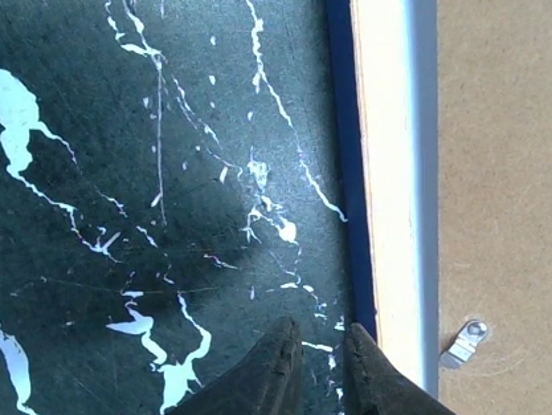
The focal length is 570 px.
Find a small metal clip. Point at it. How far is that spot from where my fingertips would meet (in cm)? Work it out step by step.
Where the fingertips would meet: pixel (319, 331), depth ≈ 14.9 cm
Small metal clip: pixel (473, 333), depth ≈ 23.1 cm
Forward = object depth − fingertip depth = 23.1 − 14.9 = 8.2 cm
Right of the fingertips ≈ 6.1 cm
Down from the fingertips ≈ 1.1 cm
Straight-line distance = √(forward² + right² + down²) = √(8.2² + 6.1² + 1.1²) = 10.3 cm
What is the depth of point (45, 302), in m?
0.170
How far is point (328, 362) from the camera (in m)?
0.213
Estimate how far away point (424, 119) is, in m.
0.169
